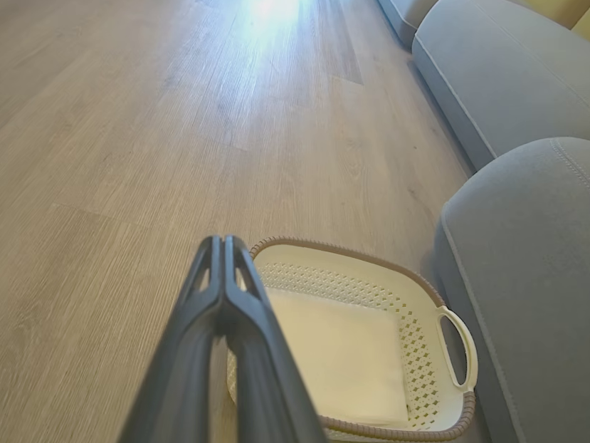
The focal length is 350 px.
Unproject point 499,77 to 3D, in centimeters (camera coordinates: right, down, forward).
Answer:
(57.0, -40.4, 104.9)

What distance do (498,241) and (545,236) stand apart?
0.228 feet

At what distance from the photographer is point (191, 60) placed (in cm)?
104.4

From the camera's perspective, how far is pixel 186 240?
603 millimetres

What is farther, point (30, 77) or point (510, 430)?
point (30, 77)

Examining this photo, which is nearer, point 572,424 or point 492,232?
point 572,424

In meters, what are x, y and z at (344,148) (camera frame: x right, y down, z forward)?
(0.133, -0.203, 0.994)

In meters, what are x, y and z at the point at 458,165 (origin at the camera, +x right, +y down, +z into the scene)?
(0.489, -0.171, 1.141)

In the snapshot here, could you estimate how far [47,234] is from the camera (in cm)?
50.7

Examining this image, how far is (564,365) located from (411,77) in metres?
1.371

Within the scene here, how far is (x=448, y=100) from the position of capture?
1.269 m

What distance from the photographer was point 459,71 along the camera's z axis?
1229 mm

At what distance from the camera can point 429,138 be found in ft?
3.945

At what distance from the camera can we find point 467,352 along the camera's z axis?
0.461 meters

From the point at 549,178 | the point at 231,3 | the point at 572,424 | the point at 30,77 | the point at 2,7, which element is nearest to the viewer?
the point at 572,424

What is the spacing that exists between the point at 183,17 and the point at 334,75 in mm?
621

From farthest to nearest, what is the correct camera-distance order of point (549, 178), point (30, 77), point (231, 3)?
point (231, 3), point (30, 77), point (549, 178)

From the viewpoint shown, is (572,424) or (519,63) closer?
(572,424)

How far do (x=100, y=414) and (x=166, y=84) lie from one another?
812 mm

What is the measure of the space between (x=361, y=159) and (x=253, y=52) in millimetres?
606

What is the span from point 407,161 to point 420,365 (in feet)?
2.207

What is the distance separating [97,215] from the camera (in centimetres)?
56.5

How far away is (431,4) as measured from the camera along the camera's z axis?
165.1 centimetres
